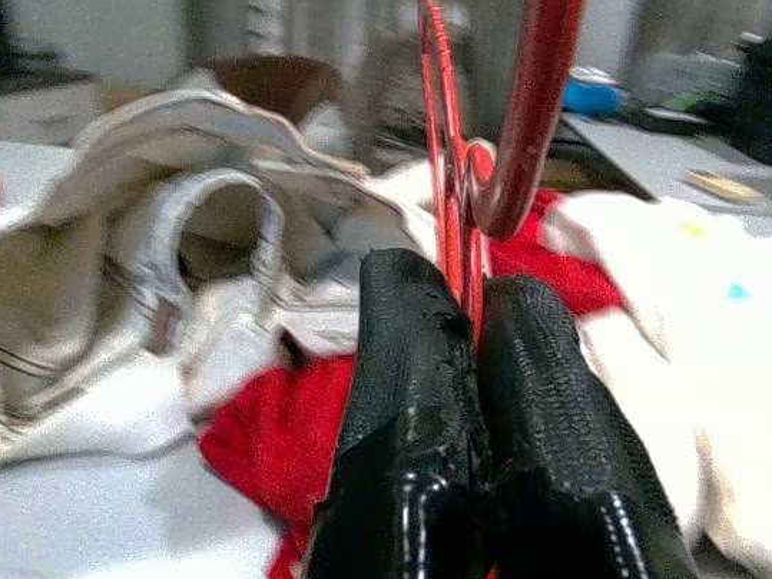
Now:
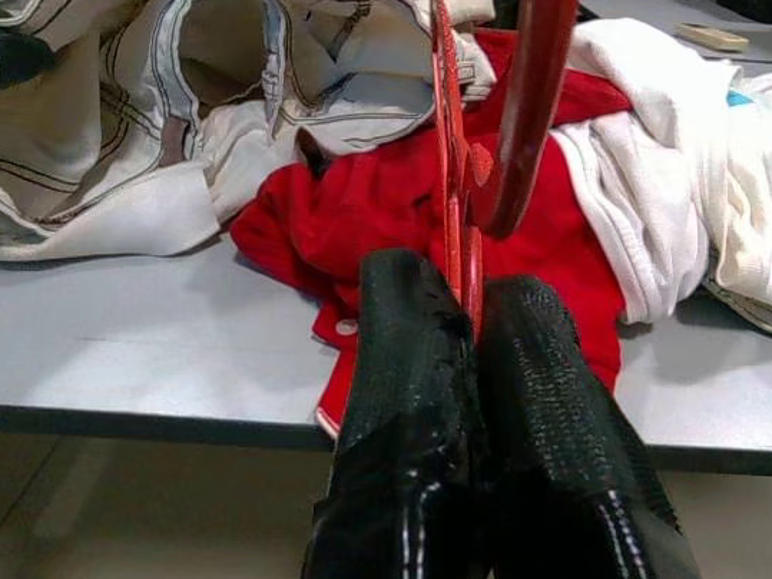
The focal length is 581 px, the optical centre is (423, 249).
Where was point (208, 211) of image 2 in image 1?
[179, 409]
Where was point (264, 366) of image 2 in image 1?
out of view
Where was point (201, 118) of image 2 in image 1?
[191, 294]
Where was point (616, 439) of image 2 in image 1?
on the gripper
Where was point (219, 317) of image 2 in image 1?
[173, 543]
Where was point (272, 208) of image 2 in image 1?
[243, 420]
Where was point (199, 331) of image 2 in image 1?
[148, 563]
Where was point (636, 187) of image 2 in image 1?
hidden
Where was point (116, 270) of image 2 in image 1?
[78, 472]
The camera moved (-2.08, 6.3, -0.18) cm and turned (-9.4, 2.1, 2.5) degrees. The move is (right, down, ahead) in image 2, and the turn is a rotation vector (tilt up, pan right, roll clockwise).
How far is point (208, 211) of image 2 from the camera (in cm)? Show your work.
Same point in image 1: (179, 409)
Lens distortion: small
Corrected for the turn = (179, 409) rotated by (9.4, -2.1, -2.5) degrees = (167, 322)
Shift in y = 322 − 211 = 111 px
Pixels from centre = 322 − 249 = 73 px
Depth = (focal length × move down − pixels from centre × move ahead) / shift = (581 × 6.3 − 73 × (-0.18)) / 111 = (3660.3 − (-13.14)) / 111 = 3673.44 / 111 = 33.1 cm
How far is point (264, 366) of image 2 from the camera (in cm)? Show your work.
Same point in image 1: out of view, so can't triangulate
Estimated depth ≈ 26.3 cm
